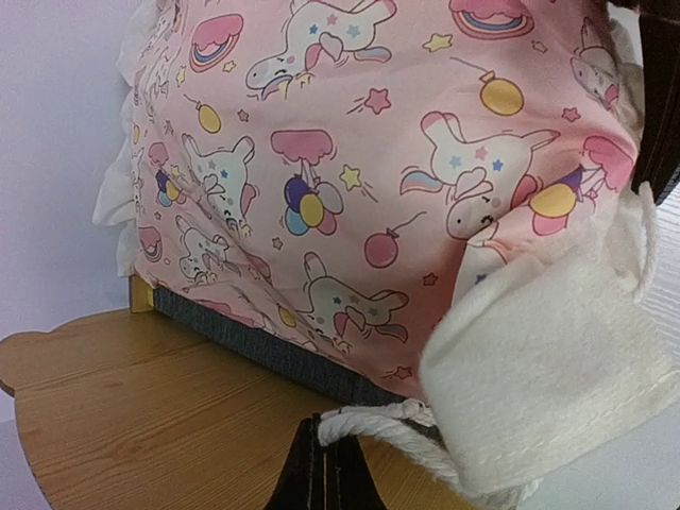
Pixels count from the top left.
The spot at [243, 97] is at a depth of 15.4 cm.
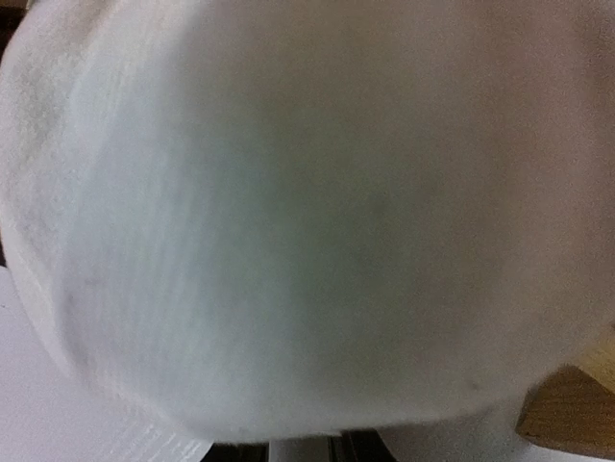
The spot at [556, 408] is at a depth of 6.6 cm.
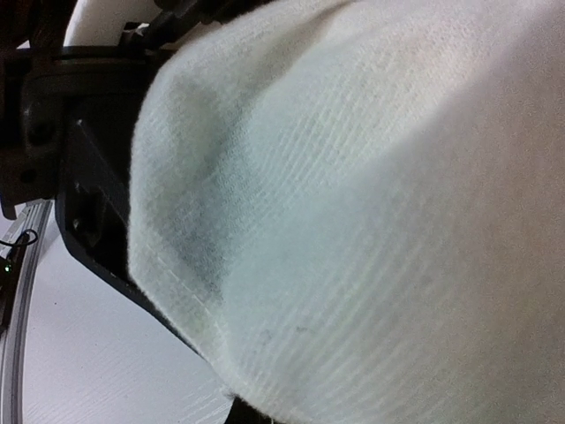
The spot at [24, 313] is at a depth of 28.7 cm.
